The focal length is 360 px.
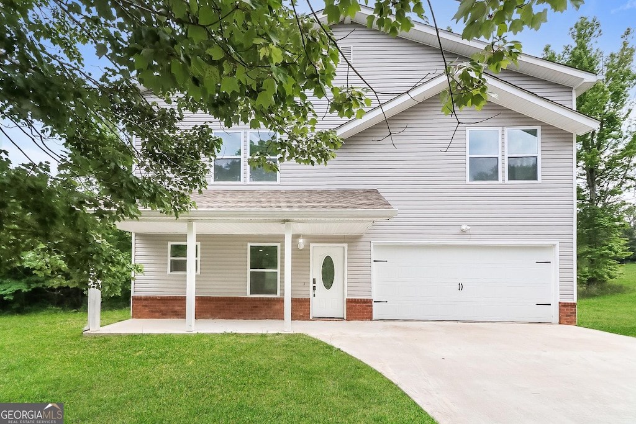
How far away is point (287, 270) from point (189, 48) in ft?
21.3

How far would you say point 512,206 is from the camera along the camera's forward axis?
9.21 m

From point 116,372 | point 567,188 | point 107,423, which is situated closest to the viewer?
point 107,423

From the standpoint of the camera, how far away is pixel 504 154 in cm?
923

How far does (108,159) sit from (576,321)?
36.8 ft

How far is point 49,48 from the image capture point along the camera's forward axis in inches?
161

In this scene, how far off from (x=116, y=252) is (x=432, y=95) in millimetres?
8720

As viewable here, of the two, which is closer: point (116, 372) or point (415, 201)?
point (116, 372)

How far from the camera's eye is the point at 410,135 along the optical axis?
955cm

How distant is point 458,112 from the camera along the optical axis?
9359 millimetres

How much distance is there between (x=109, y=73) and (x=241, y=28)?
9.63 ft

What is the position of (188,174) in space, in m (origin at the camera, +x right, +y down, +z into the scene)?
(-1.81, -0.52, 4.95)

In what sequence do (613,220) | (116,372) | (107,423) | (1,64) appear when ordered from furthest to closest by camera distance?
(613,220), (116,372), (107,423), (1,64)

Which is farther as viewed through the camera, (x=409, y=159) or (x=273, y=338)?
(x=409, y=159)

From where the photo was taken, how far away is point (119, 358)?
627 centimetres

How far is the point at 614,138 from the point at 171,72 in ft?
70.6

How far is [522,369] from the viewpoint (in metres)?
5.73

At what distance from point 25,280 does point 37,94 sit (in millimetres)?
13670

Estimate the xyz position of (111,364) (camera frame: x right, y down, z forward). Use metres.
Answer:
(-3.47, 2.57, 5.97)

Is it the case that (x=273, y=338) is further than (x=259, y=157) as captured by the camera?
Yes

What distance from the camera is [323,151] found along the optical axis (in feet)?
14.0

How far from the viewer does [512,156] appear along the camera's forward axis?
9.22 meters

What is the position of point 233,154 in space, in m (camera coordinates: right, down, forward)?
(-2.35, -1.60, 9.84)
